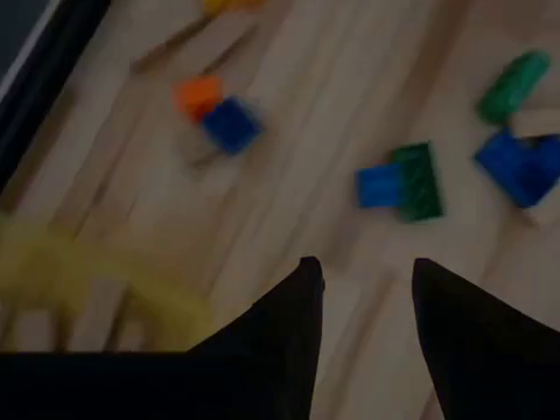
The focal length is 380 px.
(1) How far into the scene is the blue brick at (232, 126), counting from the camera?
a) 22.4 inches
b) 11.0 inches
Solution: b) 11.0 inches
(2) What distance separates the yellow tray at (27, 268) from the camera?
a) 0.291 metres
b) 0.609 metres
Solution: a) 0.291 metres
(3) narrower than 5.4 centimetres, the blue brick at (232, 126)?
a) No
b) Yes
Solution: b) Yes
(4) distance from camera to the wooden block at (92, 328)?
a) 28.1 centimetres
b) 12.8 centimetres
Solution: a) 28.1 centimetres
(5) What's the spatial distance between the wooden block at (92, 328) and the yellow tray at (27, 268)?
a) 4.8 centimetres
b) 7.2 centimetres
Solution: b) 7.2 centimetres
